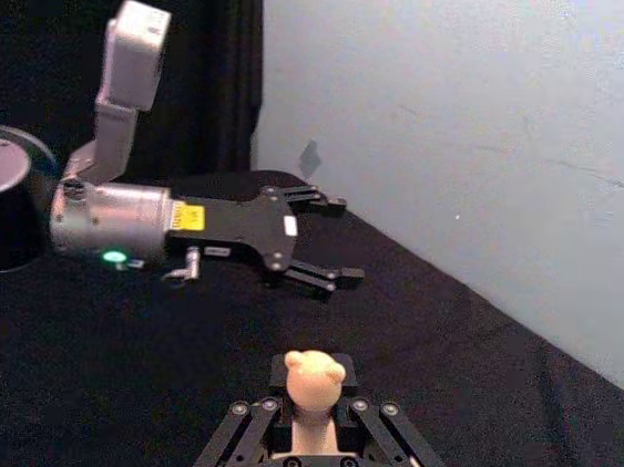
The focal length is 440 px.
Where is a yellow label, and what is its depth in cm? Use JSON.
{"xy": [188, 217], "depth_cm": 32.8}
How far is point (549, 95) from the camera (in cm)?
42.7
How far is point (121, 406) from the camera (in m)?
0.333
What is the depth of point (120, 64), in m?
0.212
